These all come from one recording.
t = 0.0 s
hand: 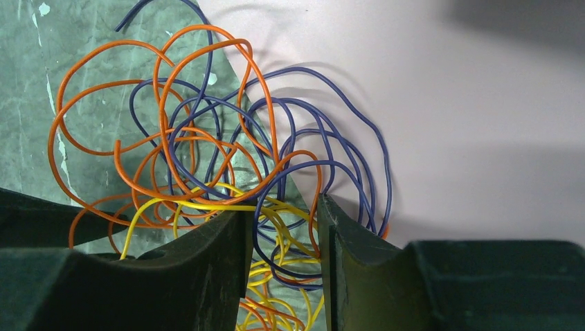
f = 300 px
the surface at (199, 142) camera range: 166 millimetres.
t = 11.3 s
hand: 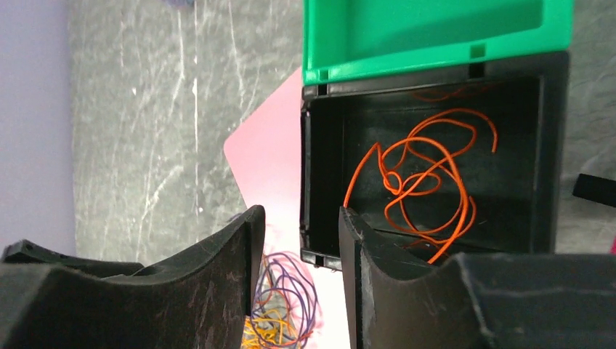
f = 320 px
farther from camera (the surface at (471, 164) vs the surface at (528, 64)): The surface at (471, 164).
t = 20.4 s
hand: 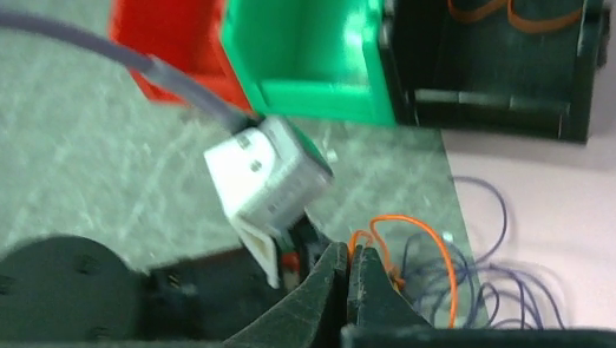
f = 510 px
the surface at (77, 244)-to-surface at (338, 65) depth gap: 202 millimetres.
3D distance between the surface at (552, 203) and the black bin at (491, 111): 75 millimetres.
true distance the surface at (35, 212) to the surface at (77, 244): 449 millimetres.
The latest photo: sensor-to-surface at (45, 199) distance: 592 millimetres.
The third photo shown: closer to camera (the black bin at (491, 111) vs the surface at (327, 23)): The black bin at (491, 111).
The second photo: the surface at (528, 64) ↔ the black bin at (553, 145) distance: 37 millimetres.
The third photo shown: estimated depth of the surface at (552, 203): 310 millimetres.
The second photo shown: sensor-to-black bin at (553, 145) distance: 134 millimetres.
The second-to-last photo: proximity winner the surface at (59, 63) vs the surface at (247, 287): The surface at (247, 287).
